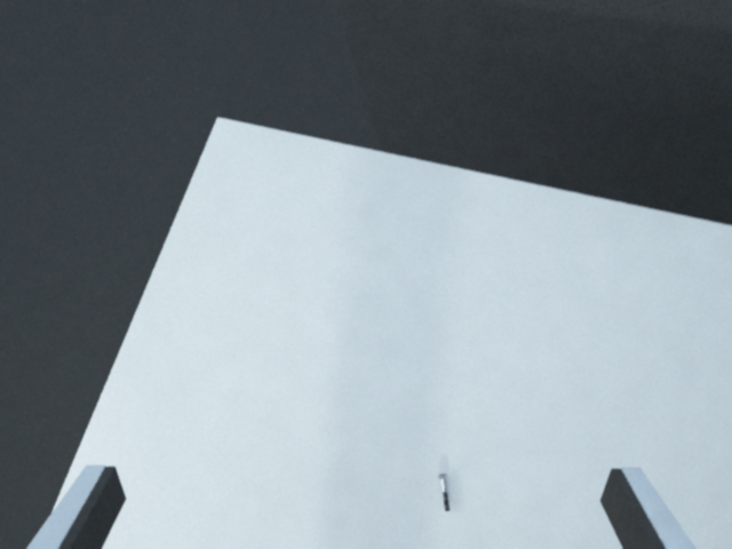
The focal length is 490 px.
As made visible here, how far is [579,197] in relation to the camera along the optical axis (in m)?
0.378

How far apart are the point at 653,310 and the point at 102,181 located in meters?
1.447

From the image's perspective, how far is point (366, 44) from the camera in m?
0.715

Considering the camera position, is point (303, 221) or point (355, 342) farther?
point (303, 221)

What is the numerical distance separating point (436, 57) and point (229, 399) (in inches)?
21.75

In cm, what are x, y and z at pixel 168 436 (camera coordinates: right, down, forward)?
(-16.0, 13.1, 39.3)

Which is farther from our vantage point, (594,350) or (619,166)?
(619,166)

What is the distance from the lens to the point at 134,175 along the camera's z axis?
137.3 cm

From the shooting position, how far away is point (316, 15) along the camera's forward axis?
139.2 cm

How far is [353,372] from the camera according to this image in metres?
0.378

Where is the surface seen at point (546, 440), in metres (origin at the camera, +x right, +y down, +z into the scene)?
(0.126, 0.117, 0.340)

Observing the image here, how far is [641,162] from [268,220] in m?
0.650

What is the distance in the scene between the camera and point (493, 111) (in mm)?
775

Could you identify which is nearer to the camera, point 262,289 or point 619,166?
point 262,289

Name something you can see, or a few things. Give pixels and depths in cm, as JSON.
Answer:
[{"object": "bolt", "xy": [444, 490], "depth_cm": 34.0}]

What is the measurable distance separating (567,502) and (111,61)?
5.562ft

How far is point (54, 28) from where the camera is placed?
1.580 meters

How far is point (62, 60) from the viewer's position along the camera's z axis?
1.537 meters
